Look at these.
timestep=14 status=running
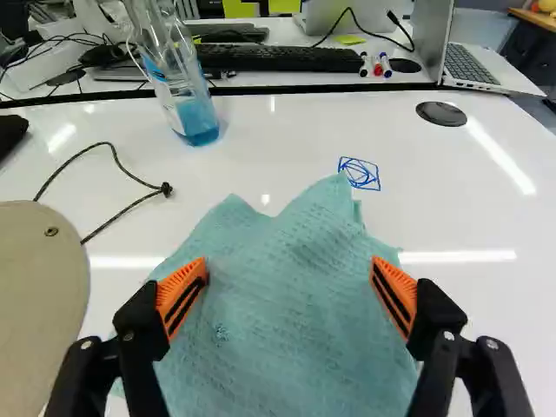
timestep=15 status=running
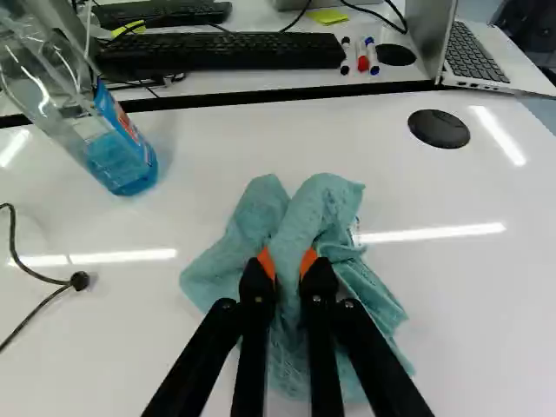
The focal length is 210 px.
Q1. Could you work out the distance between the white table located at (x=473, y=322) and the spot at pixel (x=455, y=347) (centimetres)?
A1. A string stretched from the white table located at (x=473, y=322) to the spot at pixel (x=455, y=347) would measure 3.0 cm.

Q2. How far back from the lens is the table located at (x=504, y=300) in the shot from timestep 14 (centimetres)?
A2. The table located at (x=504, y=300) in the shot from timestep 14 sits 18.8 cm from the camera.

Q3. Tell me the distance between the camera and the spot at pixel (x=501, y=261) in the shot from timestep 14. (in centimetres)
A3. From the look of it, the spot at pixel (x=501, y=261) in the shot from timestep 14 is 21.2 cm from the camera.

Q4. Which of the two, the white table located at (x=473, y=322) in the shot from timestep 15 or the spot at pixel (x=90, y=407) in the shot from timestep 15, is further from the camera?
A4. Comparing the spot at pixel (x=90, y=407) in the shot from timestep 15 and the white table located at (x=473, y=322) in the shot from timestep 15, the more distant object is the white table located at (x=473, y=322) in the shot from timestep 15.

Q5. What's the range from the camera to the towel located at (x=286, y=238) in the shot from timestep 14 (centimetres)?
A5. The range from the camera to the towel located at (x=286, y=238) in the shot from timestep 14 is 18.0 cm.

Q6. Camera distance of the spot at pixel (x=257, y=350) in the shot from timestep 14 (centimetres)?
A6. The camera sees the spot at pixel (x=257, y=350) in the shot from timestep 14 at a depth of 14.8 cm.

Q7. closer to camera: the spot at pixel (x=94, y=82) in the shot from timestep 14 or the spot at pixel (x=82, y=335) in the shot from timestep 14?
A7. Of the two, the spot at pixel (x=94, y=82) in the shot from timestep 14 and the spot at pixel (x=82, y=335) in the shot from timestep 14, the one nearest the camera is the spot at pixel (x=82, y=335) in the shot from timestep 14.

